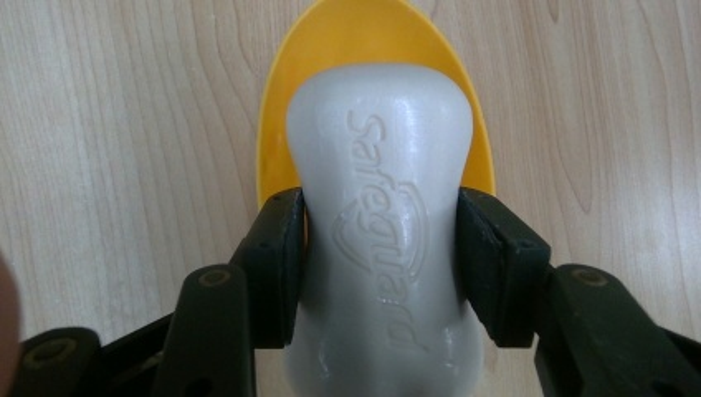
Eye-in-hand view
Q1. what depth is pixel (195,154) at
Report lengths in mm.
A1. 158

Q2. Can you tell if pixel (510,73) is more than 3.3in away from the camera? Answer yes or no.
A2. Yes

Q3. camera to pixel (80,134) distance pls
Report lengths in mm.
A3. 153

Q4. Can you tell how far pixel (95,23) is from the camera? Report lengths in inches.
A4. 6.0

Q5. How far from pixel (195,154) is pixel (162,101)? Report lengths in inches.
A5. 1.0

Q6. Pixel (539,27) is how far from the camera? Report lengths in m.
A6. 0.176

